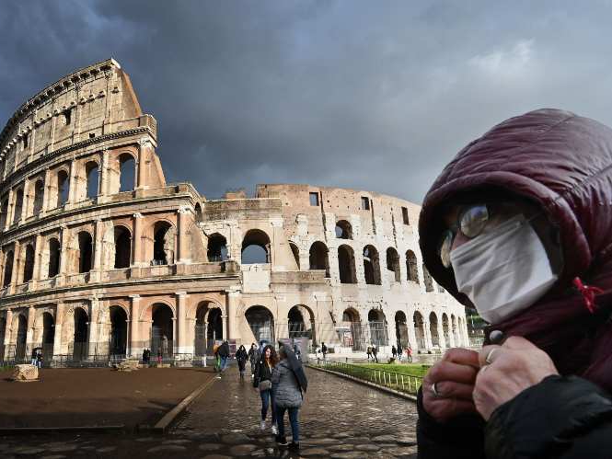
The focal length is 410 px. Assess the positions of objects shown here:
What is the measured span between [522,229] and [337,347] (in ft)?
80.5

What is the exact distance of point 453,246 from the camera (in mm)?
1132

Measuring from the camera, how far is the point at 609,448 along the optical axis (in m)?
0.54

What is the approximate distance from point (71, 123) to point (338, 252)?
21.3 m

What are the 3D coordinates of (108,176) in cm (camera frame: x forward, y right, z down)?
(2592, -1263, -340)

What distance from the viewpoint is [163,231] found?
27.7 m

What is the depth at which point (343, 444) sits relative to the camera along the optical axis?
17.7 feet

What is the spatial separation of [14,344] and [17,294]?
3204 millimetres

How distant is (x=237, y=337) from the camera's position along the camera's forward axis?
2208 cm

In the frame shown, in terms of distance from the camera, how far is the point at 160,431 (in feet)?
19.9

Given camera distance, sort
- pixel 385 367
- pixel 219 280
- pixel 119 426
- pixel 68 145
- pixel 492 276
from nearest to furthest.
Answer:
pixel 492 276, pixel 119 426, pixel 385 367, pixel 219 280, pixel 68 145

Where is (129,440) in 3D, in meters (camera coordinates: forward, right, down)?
(5.63, -2.45, 2.92)

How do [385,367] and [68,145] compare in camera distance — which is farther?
[68,145]

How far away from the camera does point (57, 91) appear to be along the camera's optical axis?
1200 inches

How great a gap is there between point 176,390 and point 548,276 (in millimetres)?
11824

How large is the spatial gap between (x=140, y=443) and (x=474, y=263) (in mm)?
5830

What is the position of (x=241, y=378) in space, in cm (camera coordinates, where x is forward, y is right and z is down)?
(1556, -246, 570)

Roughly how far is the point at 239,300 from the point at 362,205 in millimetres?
12909

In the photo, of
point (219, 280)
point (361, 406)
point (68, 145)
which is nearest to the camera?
point (361, 406)

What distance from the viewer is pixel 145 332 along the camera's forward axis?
75.5 feet

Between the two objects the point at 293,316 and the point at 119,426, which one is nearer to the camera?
the point at 119,426

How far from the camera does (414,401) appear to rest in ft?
28.0

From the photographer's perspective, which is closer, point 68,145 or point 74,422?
point 74,422
